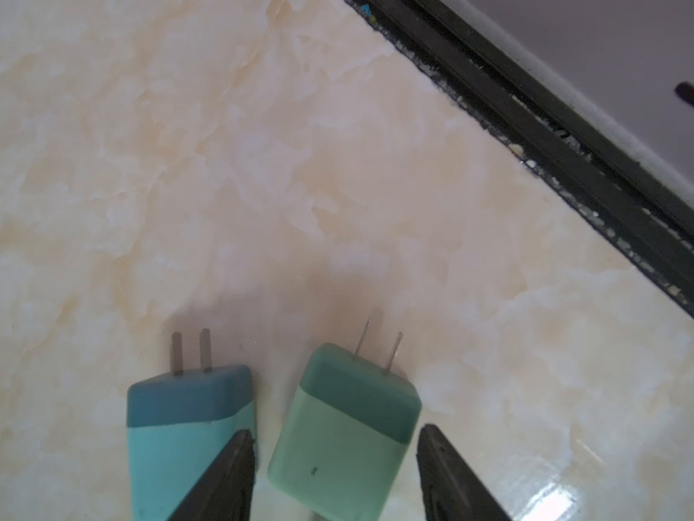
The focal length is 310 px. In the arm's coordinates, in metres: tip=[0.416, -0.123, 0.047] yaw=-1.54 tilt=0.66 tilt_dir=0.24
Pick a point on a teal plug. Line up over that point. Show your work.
Teal plug: at (349, 427)
Where the gripper would land: (336, 431)
Offset right in the image ~ 0.004 m
Offset up in the image ~ 0.001 m
Image right, in the arm's axes = (cos(yaw), sin(yaw)) = (cos(-1.54), sin(-1.54)) = (0.031, -1.000)
Image up, in the arm's axes = (-sin(yaw), cos(yaw)) = (1.000, 0.031)
Move = offset right * image right + offset up * image up = 0.004 * (0.031, -1.000) + 0.001 * (1.000, 0.031) = (0.001, -0.004) m
New position = tip + move = (0.416, -0.123) + (0.001, -0.004) = (0.417, -0.127) m
Length of the move = sqrt(0.001**2 + (-0.004)**2) = 0.004 m
Already lined up (within 0.02 m)? 0.004 < 0.02, so yes
